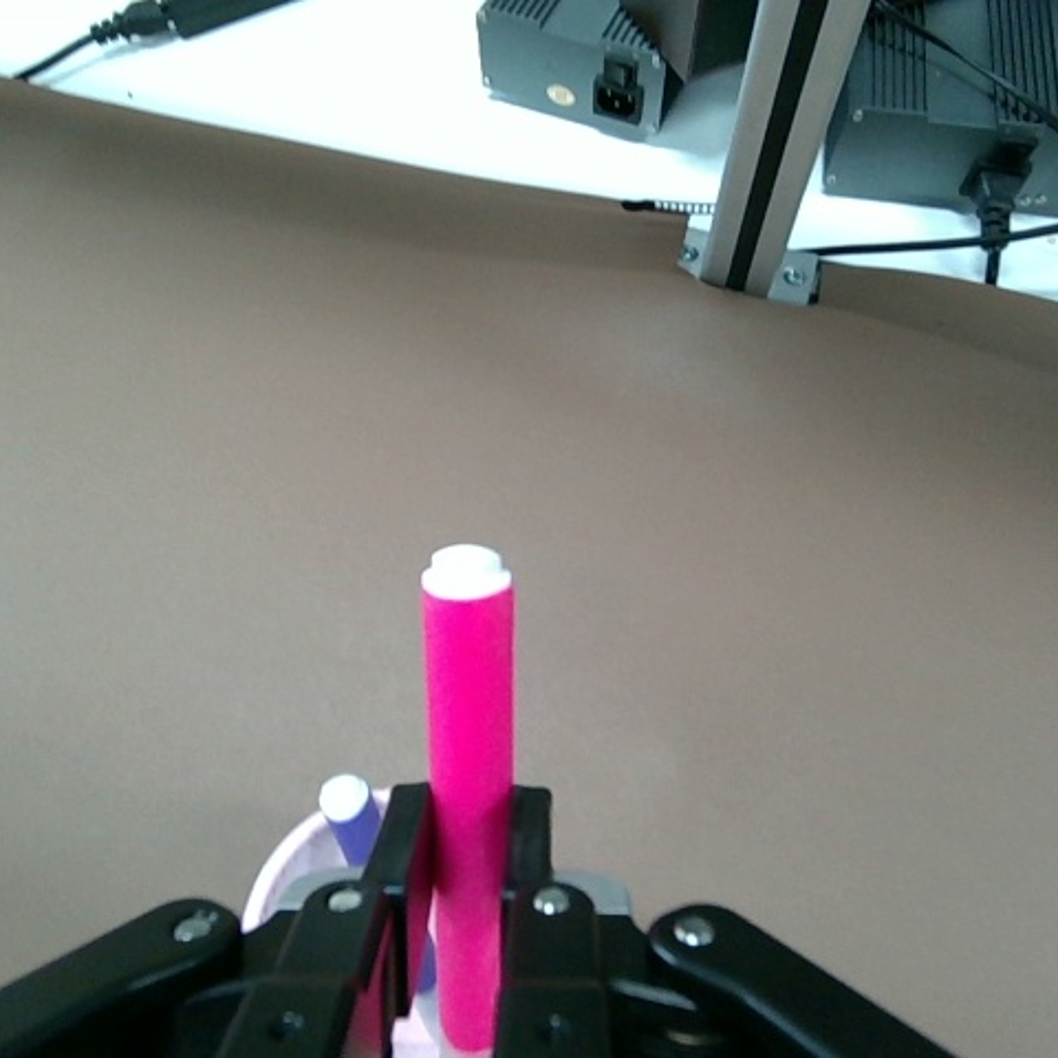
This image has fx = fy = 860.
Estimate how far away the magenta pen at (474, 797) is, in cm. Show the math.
Real size ~ 1.3 cm
Endpoints: (433, 797), (508, 797)
Size in pixels = 508 - 433 = 75 px
Distance = focal length * real size / size in pixels = 860 * 1.3 / 75 = 14.9 cm
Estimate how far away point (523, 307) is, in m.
0.474
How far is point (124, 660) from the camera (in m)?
0.395
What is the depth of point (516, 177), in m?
0.521
